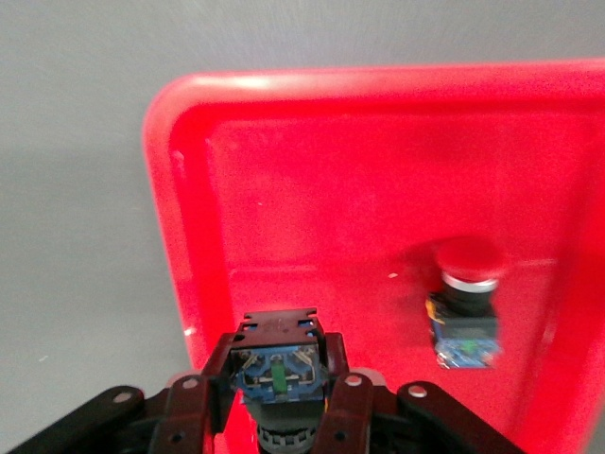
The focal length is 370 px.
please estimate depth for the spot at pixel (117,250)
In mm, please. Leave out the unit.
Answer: 249
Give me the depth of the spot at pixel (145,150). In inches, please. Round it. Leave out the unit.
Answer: 9
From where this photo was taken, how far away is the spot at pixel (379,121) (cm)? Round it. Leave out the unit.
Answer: 20
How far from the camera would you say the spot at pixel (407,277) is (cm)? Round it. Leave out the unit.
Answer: 23
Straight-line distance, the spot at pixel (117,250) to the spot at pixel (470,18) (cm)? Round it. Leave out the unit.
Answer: 25
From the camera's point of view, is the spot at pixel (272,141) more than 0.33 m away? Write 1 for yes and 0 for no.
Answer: 0
